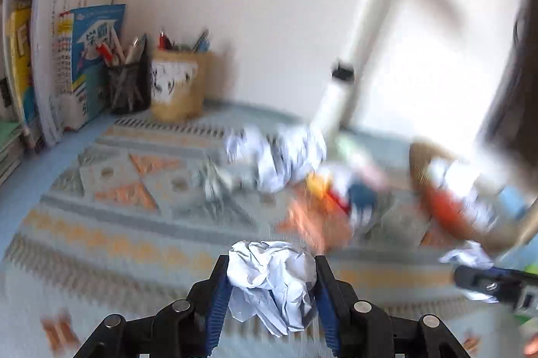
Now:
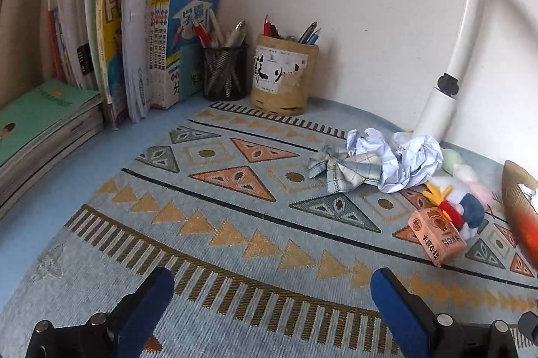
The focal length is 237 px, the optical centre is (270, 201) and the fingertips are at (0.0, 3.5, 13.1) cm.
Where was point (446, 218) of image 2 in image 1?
[330, 206]
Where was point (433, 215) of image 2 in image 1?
[315, 205]
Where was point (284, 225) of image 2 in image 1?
[166, 232]
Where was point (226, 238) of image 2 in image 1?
[121, 249]
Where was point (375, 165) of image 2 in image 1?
[251, 169]
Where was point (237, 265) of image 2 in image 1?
[130, 271]
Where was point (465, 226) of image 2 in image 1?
[353, 211]
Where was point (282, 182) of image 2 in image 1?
[168, 193]
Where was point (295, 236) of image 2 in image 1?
[175, 240]
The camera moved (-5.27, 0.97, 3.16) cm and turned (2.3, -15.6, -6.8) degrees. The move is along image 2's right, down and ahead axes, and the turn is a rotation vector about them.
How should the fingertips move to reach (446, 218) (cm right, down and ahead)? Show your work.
In image 1: (330, 206)
Lens distortion: too large to triangulate
Depth ≈ 19.2 cm
Right of the camera ≈ 17.9 cm
Down from the camera ≈ 1.7 cm
From the fingertips = (right, down, depth) - fingertips = (17.9, 1.7, 19.2) - (0.0, 3.5, 13.1) = (17.9, -1.8, 6.1) cm
Between the fingers? no
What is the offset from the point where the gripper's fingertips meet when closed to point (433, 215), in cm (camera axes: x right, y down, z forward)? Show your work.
In image 1: (315, 205)
Lens distortion: too large to triangulate
Depth ≈ 19.4 cm
Right of the camera ≈ 16.0 cm
Down from the camera ≈ 1.3 cm
From the fingertips = (right, down, depth) - fingertips = (16.0, 1.3, 19.4) - (0.0, 3.5, 13.1) = (16.0, -2.2, 6.3) cm
Between the fingers? no
